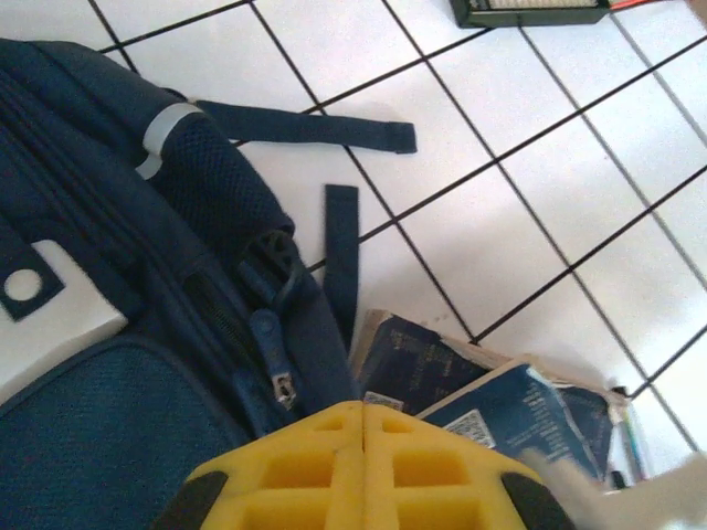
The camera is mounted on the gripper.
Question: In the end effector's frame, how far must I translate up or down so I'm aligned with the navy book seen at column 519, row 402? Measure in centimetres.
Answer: 11.9 down

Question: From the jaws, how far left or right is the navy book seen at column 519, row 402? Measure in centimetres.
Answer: 10.0 to the right

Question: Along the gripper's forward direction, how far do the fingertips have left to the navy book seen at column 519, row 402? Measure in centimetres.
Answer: 13.2

